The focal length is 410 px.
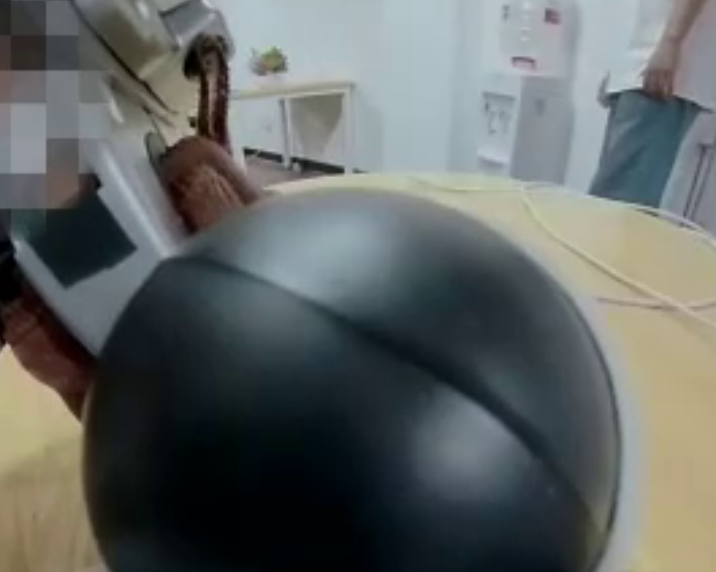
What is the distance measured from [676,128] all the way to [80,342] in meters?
1.327

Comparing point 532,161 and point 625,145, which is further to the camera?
point 532,161

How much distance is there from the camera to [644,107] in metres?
0.959

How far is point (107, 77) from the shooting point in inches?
3.35

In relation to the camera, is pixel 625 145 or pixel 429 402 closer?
pixel 429 402

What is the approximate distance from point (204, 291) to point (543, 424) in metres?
0.071

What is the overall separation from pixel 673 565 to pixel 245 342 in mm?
144

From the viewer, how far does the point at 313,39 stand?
2585 millimetres

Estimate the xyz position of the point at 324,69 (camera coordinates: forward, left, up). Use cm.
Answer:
(262.3, 21.8, 143.0)

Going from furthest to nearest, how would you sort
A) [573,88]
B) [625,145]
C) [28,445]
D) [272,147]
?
[272,147] → [573,88] → [625,145] → [28,445]

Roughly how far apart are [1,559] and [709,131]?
187.4cm

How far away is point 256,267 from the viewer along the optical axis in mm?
81

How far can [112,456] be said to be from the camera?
76mm

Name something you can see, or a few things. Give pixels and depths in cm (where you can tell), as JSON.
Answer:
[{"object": "cloth", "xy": [202, 185], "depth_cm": 9.9}, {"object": "water dispenser", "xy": [516, 123]}]

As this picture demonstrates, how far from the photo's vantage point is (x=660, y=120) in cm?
94.1

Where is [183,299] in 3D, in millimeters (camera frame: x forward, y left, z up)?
(81, 36, -2)

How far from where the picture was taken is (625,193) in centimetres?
106.7

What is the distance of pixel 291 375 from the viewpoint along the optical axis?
69 millimetres
